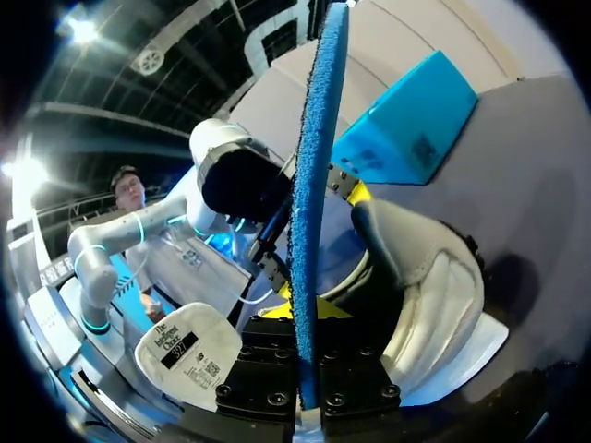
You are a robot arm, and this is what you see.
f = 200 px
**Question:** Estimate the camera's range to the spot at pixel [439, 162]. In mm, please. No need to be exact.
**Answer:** around 256 millimeters

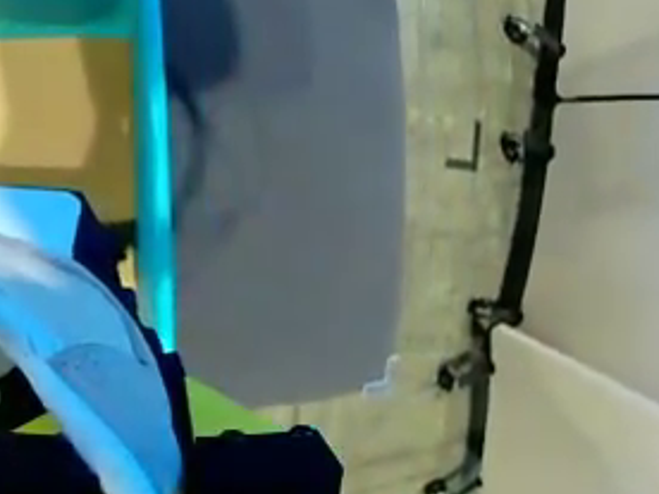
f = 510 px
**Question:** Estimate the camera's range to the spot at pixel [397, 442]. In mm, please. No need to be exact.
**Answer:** around 1591 millimeters

